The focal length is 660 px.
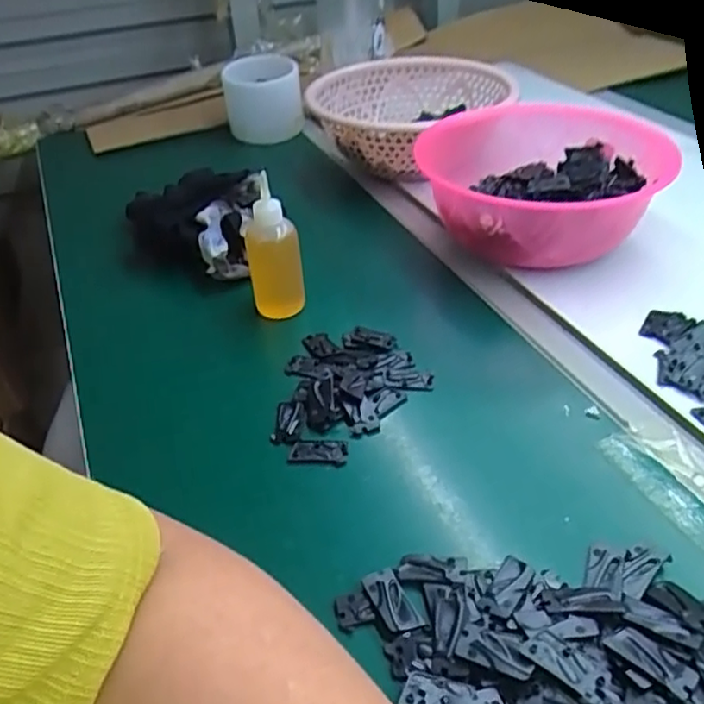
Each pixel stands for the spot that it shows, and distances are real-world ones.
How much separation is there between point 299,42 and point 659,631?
2.573ft

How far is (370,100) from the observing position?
699mm

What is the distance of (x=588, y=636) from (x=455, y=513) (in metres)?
0.090

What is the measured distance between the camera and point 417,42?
919 millimetres

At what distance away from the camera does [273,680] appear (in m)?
0.213

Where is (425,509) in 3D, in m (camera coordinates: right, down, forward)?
(0.040, 0.085, 0.358)

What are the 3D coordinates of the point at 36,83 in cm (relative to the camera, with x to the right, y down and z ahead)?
(-45.9, -39.1, 96.6)

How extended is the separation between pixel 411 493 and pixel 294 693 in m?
0.167

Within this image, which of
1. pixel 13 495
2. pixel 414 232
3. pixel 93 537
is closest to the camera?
pixel 13 495

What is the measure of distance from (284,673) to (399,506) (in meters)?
0.150

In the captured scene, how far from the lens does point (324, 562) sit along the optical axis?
1.097 ft

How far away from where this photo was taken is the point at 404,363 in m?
0.446

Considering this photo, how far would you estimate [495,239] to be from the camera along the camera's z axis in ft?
1.575

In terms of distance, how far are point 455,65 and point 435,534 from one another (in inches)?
20.27

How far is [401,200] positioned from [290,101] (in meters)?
0.212

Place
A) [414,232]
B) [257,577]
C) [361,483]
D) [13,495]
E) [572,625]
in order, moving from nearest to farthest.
[13,495] → [257,577] → [572,625] → [361,483] → [414,232]

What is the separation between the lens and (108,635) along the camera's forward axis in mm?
215

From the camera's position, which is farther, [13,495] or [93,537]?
[93,537]

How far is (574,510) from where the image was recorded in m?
0.349

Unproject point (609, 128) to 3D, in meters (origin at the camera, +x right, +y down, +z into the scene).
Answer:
(0.211, -0.183, 0.544)

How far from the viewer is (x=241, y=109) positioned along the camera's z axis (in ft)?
2.343

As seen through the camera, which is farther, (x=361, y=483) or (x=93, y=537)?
(x=361, y=483)

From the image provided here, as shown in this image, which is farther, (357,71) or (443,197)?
(357,71)
